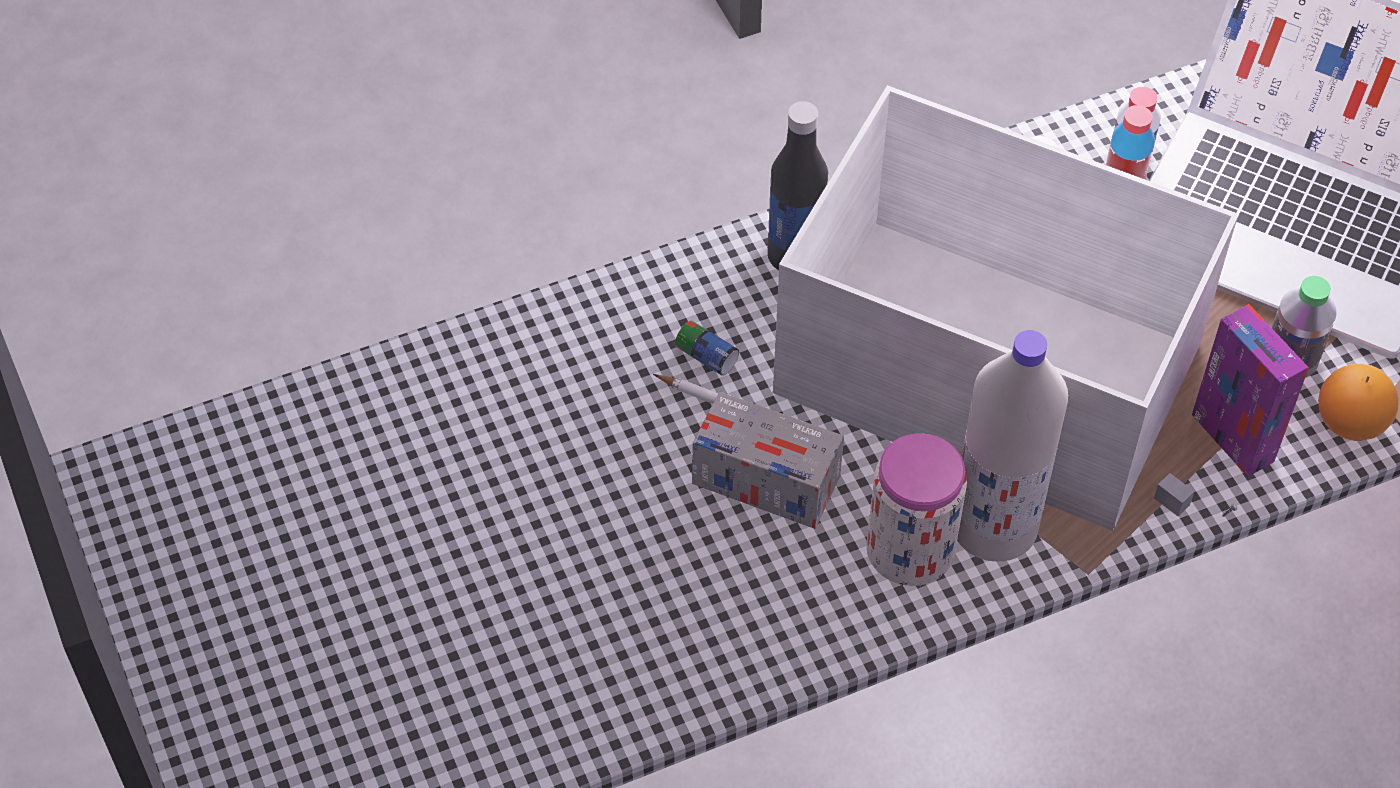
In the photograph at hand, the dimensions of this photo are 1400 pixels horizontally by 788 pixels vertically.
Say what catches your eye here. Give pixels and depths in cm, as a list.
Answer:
- block (1174,494): 243.3 cm
- jar (916,509): 228.6 cm

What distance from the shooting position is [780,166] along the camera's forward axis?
250.6cm

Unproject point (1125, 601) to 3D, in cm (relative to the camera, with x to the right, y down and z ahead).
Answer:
(61.3, 29.9, 348.3)

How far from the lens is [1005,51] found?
4.094m

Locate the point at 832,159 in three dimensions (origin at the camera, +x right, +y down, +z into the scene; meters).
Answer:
(0.217, -0.384, 3.955)

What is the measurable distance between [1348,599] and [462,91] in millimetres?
1649

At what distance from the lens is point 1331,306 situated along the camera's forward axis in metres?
2.482

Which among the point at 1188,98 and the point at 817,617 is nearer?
the point at 817,617

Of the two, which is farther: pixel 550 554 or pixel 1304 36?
pixel 1304 36

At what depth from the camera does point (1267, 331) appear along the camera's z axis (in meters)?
2.373

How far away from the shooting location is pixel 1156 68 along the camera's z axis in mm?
4073

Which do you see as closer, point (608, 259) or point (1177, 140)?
point (1177, 140)

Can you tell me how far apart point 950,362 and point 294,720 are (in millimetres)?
719

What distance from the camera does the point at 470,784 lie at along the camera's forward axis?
227.7 centimetres

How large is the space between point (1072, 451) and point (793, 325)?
0.996 feet

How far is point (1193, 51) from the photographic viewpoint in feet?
13.438

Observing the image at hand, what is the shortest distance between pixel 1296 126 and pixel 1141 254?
0.331m

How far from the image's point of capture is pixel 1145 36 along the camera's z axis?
13.501ft
